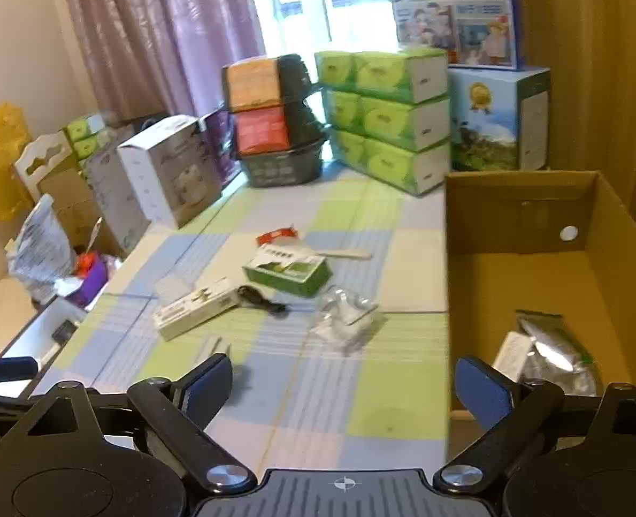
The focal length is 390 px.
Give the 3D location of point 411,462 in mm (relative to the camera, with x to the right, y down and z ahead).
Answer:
(84, 189, 331)

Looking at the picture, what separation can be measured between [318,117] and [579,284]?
0.596m

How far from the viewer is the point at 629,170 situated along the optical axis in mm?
696

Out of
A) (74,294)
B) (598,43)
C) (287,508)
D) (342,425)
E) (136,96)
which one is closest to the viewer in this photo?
(287,508)

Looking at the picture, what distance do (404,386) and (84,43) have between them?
214.6 centimetres

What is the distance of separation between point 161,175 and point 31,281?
80.4 cm

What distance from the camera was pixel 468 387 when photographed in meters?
0.118

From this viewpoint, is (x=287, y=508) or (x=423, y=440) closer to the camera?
(x=287, y=508)

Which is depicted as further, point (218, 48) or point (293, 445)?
point (218, 48)

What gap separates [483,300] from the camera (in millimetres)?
467

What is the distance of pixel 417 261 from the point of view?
55.4 cm

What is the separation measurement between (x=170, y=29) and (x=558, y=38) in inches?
60.69

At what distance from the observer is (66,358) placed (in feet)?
1.764

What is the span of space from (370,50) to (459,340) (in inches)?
18.61

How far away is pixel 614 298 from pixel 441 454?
0.906 feet

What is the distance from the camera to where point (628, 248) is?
33.9 cm

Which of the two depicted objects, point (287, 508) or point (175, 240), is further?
point (175, 240)

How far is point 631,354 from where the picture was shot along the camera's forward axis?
1.058 feet

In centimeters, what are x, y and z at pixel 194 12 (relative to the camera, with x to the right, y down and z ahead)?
(-54.4, -105.0, 143.3)

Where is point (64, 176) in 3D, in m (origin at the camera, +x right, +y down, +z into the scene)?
(-0.879, -0.282, 1.175)

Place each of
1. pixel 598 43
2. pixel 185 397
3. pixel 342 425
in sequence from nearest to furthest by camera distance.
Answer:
pixel 185 397 < pixel 342 425 < pixel 598 43

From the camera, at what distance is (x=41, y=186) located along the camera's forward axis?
47.02 inches

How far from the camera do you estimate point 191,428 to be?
7.2cm
